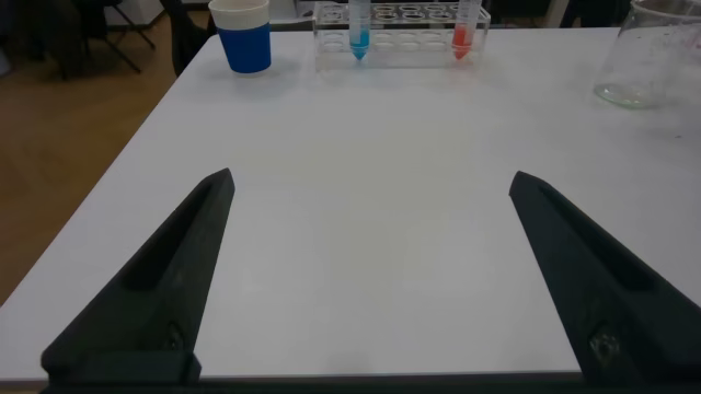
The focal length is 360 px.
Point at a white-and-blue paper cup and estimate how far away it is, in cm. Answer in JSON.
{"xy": [242, 16], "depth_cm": 43.7}
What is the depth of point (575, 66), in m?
0.52
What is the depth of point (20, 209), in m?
1.33
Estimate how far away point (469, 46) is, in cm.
50.5
